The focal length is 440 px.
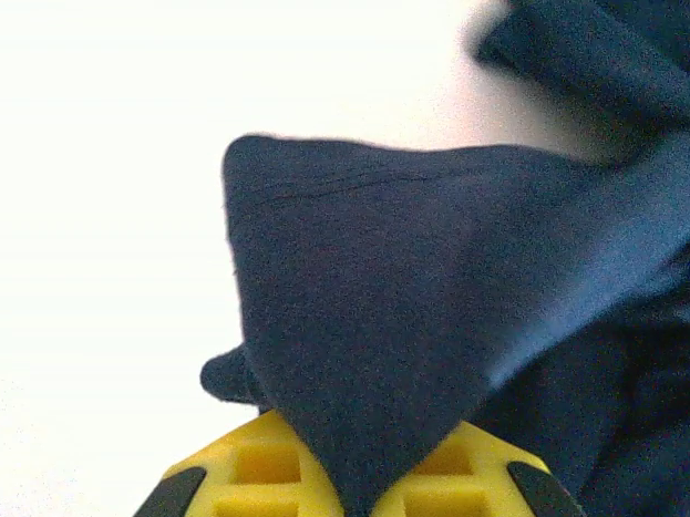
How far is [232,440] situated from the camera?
72 mm

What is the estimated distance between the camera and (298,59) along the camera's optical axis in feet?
0.66

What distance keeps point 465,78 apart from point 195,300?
0.16 metres

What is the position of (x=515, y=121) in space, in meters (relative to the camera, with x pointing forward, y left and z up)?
(0.204, -0.081, 0.065)

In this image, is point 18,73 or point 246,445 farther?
point 18,73

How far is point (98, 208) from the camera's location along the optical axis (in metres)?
0.19

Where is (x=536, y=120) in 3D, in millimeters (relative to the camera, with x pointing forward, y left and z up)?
(204, -91, 66)

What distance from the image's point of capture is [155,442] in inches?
6.96

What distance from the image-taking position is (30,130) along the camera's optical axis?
18.9 cm

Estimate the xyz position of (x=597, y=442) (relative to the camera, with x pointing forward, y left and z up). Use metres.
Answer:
(0.171, -0.100, -0.073)

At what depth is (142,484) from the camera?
17.5 cm

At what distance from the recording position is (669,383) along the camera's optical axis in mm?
170

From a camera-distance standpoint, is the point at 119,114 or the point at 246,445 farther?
the point at 119,114

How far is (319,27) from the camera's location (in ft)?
0.67

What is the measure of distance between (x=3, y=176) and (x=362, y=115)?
0.518 ft

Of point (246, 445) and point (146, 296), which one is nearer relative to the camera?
point (246, 445)

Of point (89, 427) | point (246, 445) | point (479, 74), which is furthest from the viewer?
point (479, 74)

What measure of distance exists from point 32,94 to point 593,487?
282 mm

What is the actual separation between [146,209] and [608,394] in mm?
209

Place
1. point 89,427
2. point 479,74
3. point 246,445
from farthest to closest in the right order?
point 479,74, point 89,427, point 246,445

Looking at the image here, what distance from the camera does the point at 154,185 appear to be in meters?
0.19

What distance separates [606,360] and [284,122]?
0.17 m
